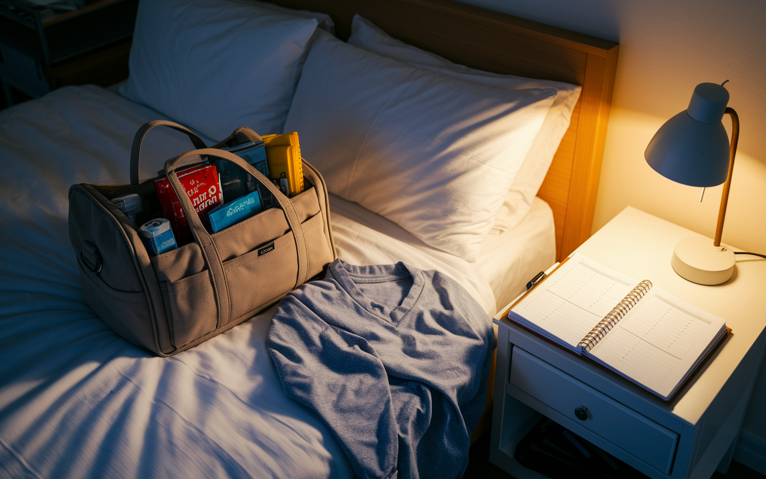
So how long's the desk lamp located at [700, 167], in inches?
13.6 in
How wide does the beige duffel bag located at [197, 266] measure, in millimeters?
456 mm
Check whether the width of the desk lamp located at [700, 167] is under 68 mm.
no
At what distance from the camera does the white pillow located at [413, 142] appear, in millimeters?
1645 mm
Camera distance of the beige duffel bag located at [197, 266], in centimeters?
134.4 cm
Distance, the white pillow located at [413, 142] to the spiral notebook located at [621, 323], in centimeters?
57.9 cm
